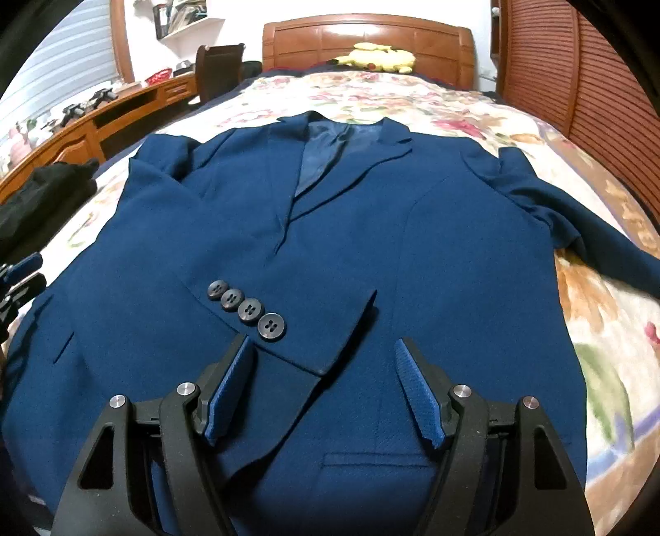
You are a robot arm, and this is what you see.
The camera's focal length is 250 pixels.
Query: Which has the lower depth value, the spot at column 240, row 182 or the spot at column 280, row 409? Format: JSON
Result: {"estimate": "spot at column 280, row 409"}
Query: Estimate the distance between the camera and the spot at column 332, row 409. (in centimeters) Format: JSON
Result: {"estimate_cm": 9.7}
Query: Depth estimate for the spot at column 522, row 228, please. (in centimeters) Format: JSON
Result: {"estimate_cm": 15.6}
Query: What's the camera depth reading for the spot at column 105, row 315 in centimeters? Format: JSON
Result: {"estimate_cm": 12.3}
